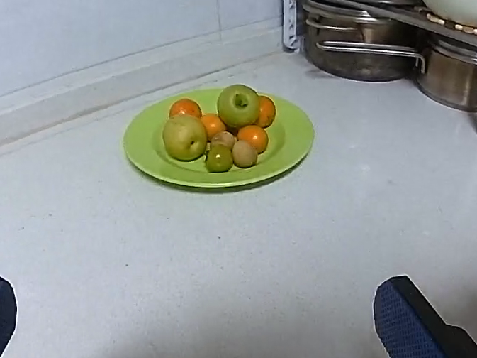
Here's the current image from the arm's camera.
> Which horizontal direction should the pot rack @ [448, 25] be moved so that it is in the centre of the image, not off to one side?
left
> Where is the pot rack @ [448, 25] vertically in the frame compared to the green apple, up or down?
up
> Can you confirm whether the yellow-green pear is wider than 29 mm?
yes
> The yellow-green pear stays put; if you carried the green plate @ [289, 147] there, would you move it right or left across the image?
left
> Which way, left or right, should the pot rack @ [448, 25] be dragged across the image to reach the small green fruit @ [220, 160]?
left
